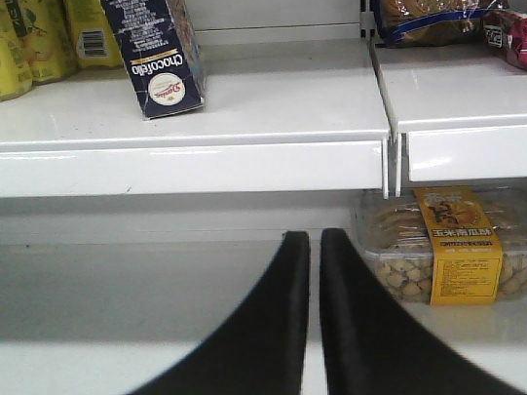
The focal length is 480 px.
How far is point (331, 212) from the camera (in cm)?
70.4
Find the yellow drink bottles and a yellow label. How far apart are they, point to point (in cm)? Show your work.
Yellow drink bottles: at (39, 15), depth ≈ 44.5 cm
Yellow label: at (458, 250), depth ≈ 52.4 cm
Gap in the image plane ≈ 47.4 cm
Depth gap = 52.4 - 44.5 = 7.9 cm
Straight-line distance = √(gap in the image plane² + depth gap²) = √(47.4² + 7.9²) = 48.1 cm
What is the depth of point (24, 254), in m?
0.746
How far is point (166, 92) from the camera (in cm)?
32.8
